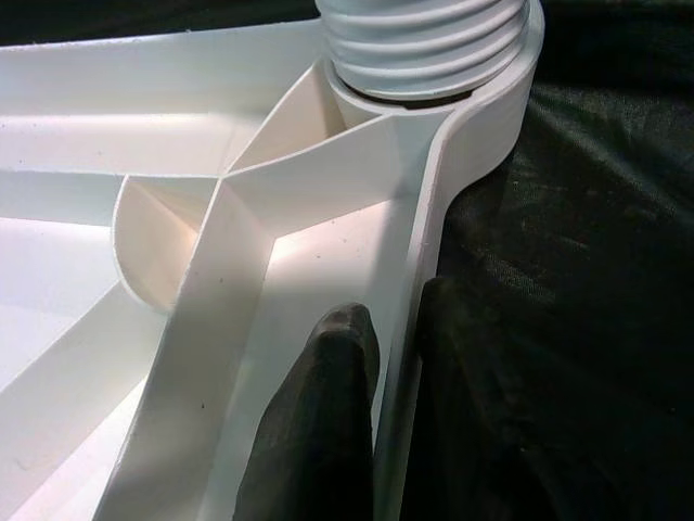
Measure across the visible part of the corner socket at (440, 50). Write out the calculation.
Actual size ≈ 4.3 cm
Endpoints: (329, 50), (502, 50)
Size in pixels = 502 − 329 = 173 px
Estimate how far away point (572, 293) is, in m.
0.12
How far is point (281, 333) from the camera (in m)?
0.14
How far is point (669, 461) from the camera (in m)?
0.10
